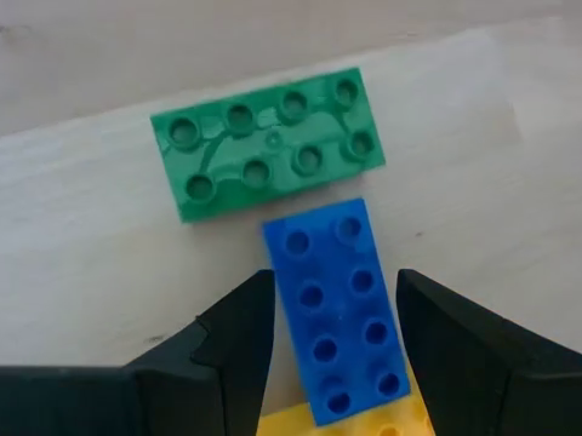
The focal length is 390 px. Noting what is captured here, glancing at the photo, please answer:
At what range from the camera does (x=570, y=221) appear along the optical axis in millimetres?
160

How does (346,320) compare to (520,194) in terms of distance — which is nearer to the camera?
(346,320)

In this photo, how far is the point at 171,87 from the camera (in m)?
0.136

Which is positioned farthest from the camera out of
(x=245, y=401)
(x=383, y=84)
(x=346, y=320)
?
(x=383, y=84)

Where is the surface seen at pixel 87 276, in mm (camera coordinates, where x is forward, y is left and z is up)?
(130, 68, -20)

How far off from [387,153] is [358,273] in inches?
2.02

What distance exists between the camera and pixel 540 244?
158 millimetres

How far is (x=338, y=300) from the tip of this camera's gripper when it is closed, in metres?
0.010

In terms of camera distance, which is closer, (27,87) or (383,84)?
(27,87)

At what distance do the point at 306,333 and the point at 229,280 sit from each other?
0.036 meters

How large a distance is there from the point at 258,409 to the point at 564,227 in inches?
5.76

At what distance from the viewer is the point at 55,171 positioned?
128 mm

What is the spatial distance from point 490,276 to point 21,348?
0.170 meters

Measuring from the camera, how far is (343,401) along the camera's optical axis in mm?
117

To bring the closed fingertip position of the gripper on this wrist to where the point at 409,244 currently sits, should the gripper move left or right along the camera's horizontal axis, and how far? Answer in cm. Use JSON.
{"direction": "right", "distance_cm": 3.3}

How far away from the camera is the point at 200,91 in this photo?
13.7cm

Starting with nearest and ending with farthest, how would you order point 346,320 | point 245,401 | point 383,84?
1. point 245,401
2. point 346,320
3. point 383,84

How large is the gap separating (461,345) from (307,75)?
0.110 m

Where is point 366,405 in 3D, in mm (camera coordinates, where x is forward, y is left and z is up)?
(116, -23, -56)

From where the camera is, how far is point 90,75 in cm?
13.0

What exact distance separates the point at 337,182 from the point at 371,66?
4.6 centimetres

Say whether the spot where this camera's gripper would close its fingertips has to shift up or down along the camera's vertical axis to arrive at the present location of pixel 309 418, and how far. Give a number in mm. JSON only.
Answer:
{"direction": "down", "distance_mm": 46}

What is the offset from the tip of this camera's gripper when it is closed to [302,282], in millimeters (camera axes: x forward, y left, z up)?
(7, 8, 1)

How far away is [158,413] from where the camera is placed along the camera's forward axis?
0.127 feet

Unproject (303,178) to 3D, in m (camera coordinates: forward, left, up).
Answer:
(0.121, -0.004, 0.012)

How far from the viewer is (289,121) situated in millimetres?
119
